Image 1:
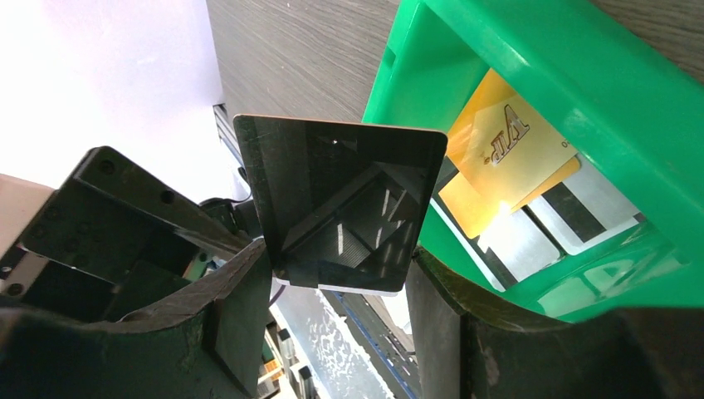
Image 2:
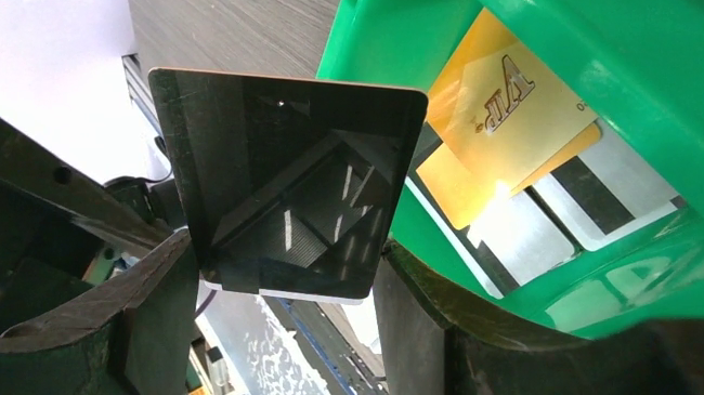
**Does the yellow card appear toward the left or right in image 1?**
Right.

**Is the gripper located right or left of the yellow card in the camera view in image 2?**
Left.

